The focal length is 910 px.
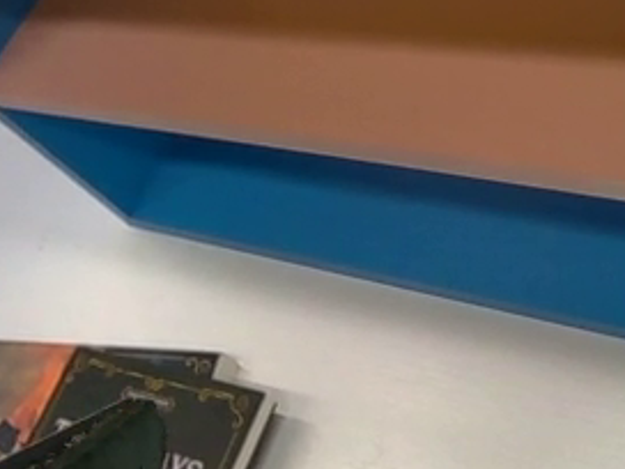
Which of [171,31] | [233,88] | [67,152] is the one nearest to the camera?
[233,88]

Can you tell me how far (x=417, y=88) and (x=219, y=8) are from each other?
0.445ft

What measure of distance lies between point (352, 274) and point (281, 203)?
0.244 ft

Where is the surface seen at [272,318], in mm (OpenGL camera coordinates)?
(-22, -49, -534)

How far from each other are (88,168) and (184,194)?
60mm

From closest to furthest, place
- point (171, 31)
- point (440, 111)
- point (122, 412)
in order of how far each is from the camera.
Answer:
point (122, 412) → point (440, 111) → point (171, 31)

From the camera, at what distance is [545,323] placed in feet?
1.47

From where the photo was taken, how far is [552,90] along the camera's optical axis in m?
0.34

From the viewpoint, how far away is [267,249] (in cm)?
55.3

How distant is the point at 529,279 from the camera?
1.490ft

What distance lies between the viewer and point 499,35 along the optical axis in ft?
1.19

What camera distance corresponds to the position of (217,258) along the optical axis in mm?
581

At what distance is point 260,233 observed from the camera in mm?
560

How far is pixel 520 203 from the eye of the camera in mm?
480

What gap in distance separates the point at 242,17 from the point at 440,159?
148mm

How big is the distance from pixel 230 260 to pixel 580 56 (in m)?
0.29

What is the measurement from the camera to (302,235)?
0.54m

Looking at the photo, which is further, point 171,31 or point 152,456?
point 171,31

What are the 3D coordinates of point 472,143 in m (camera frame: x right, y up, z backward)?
(0.061, 0.034, -0.344)

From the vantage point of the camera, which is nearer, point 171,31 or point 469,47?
point 469,47

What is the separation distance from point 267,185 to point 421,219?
0.378 feet

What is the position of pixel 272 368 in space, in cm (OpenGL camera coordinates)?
(-2.1, -7.6, -51.5)
